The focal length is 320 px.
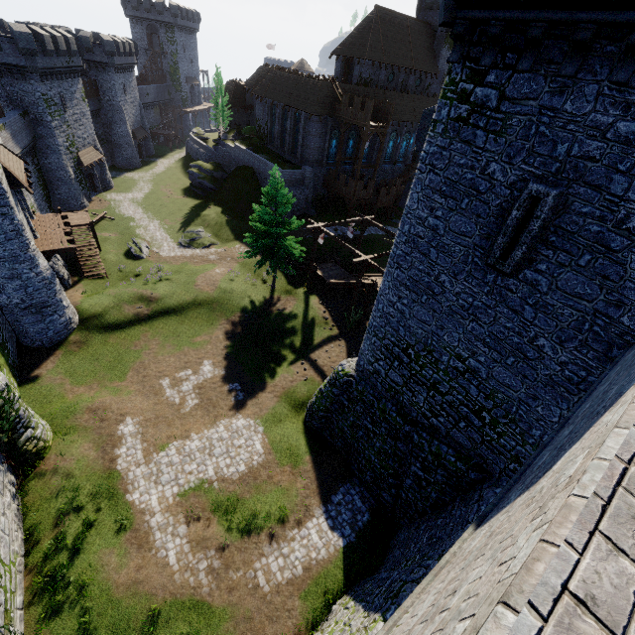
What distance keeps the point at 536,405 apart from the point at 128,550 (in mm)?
16958

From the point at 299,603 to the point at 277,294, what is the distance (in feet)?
74.7

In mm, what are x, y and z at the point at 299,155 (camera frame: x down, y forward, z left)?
(-21268, 41625, 2406)

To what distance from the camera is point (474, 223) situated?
31.7 ft

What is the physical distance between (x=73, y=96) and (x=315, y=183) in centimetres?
3068

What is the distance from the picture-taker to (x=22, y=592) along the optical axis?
1208 cm

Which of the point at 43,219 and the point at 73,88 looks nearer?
the point at 43,219

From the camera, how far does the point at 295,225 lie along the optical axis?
89.4 feet

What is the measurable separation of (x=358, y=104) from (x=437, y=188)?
101 ft

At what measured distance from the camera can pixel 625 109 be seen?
258 inches

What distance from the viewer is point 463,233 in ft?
32.9

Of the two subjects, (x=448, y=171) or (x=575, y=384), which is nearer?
(x=575, y=384)

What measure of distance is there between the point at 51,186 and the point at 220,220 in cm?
1948

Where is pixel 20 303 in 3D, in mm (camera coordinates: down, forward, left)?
(-914, 20172, 18880)

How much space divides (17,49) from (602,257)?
48519mm

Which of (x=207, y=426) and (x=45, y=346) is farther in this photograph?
(x=45, y=346)

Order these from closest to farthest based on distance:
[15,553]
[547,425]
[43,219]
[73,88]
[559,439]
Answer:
[559,439]
[547,425]
[15,553]
[43,219]
[73,88]

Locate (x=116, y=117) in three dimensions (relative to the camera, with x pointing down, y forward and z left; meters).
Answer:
(-32.02, 50.84, 32.17)

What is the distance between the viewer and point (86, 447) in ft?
55.2

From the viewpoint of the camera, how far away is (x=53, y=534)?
540 inches

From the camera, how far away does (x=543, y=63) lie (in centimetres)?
738

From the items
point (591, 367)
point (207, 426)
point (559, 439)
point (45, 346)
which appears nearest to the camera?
point (559, 439)

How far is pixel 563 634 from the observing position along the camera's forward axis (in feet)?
3.91
